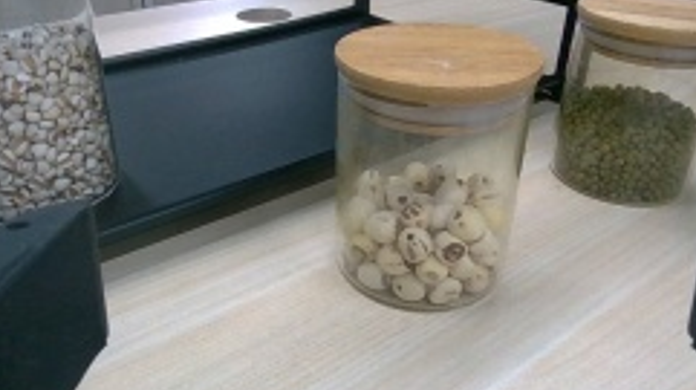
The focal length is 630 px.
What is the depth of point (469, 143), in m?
0.196
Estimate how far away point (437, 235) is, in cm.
21.1
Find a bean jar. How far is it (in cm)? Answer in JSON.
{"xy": [645, 99], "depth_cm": 27.4}
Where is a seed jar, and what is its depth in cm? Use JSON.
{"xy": [437, 166], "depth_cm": 20.0}
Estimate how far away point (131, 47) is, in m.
0.501
